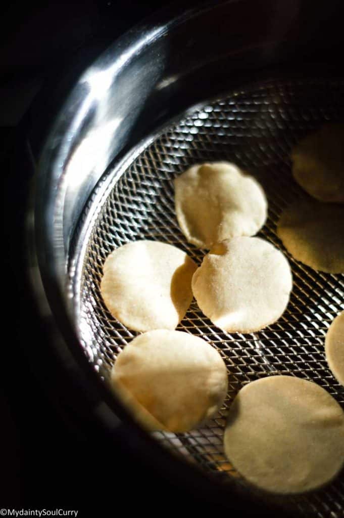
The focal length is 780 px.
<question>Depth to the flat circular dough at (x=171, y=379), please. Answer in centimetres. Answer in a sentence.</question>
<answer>It's about 33.3 cm away.</answer>
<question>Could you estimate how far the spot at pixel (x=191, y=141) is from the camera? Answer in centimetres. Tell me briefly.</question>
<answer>40.8 cm or so.</answer>
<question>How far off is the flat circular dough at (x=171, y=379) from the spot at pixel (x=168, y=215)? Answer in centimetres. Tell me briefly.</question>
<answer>About 9.7 cm apart.</answer>
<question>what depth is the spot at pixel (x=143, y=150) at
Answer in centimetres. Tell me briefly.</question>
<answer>Looks like 39.6 cm.</answer>
